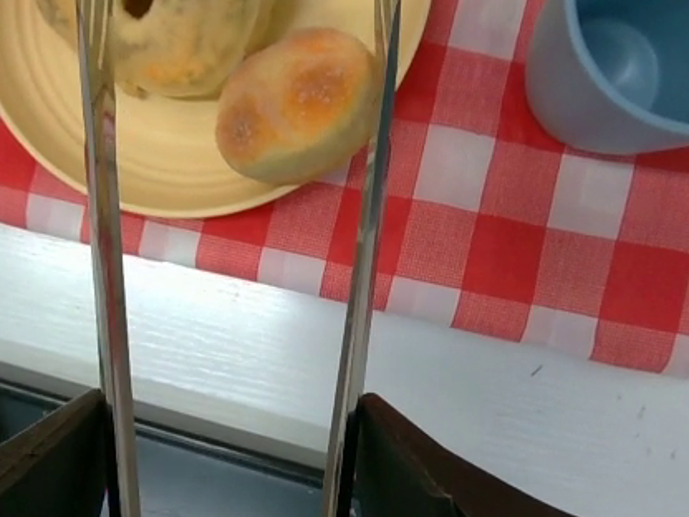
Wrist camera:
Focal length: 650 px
**I'd like to know the width of the bread at pixel (298, 105). (in cm) Leave out the unit.**
6.4

**Say the depth of the black tray. (in cm) Leave out the unit.**
31.5

**For the log: distance between the black tray at pixel (229, 514) and the cream plate at pixel (173, 169)? (in cm) Leave out the unit.**
16.4

**How do the cream plate and the bread at pixel (298, 105) compare, which is closer to the camera?**
bread

